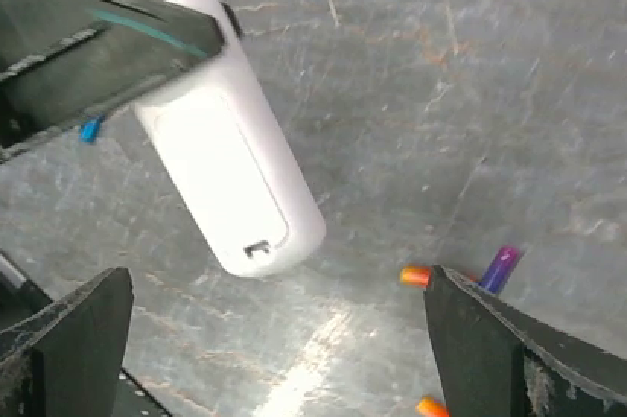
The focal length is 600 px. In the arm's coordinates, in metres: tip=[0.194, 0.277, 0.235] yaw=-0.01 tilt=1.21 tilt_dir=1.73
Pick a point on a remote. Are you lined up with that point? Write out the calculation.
Remote: pixel (204, 133)
Spot straight below the gripper: (432, 341)
Gap right in the image: about -0.040 m
Gap up in the image: about 0.059 m
Image right, in the arm's axes = (cos(yaw), sin(yaw)) = (cos(-0.01), sin(-0.01)) = (1.000, -0.010)
Image up, in the arm's axes = (-sin(yaw), cos(yaw)) = (0.010, 1.000)
Move = gap right * image right + gap up * image up = -0.040 * (1.000, -0.010) + 0.059 * (0.010, 1.000) = (-0.039, 0.059) m
New position = tip + move = (0.194, 0.277) + (-0.039, 0.059) = (0.155, 0.336) m
Distance to move = sqrt((-0.039)^2 + 0.059^2) = 0.071 m
Lined up (within 0.02 m)? 0.071 >= 0.02, so no
